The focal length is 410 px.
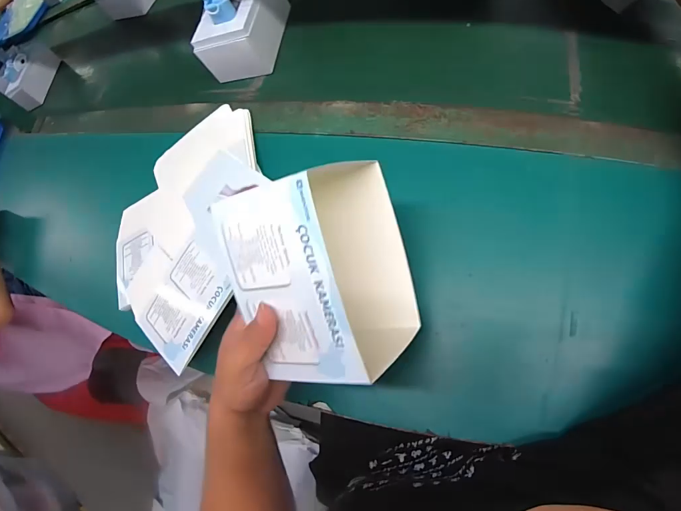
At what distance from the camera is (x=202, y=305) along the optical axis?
0.429 m

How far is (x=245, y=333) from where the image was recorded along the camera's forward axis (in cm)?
29.5

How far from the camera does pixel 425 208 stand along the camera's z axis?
41.5 cm

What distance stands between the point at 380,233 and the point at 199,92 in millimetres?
414

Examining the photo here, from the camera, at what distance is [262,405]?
333mm

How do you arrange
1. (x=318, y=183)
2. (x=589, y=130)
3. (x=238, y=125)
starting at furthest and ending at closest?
(x=238, y=125) > (x=589, y=130) > (x=318, y=183)

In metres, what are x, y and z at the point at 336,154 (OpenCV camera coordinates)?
(-0.006, -0.115, 0.461)

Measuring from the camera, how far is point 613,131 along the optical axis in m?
0.367

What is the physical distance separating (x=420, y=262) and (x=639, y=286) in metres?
0.229

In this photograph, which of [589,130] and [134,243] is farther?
[134,243]

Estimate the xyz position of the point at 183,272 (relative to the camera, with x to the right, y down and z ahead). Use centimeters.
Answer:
(-18.3, 2.2, 45.2)

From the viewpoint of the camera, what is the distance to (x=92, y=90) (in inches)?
27.86

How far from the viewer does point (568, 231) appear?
35.7 centimetres

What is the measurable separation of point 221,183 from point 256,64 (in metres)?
0.179

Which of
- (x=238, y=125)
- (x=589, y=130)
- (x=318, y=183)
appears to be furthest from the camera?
(x=238, y=125)

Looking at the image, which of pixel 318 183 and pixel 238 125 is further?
pixel 238 125

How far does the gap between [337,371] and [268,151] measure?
310mm

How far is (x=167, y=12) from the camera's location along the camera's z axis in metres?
0.709

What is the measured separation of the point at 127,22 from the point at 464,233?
88.7 cm

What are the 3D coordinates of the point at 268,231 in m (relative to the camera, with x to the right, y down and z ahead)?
(-0.048, -0.015, 0.272)

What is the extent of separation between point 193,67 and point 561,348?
26.59 inches

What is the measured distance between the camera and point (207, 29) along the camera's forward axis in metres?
0.477
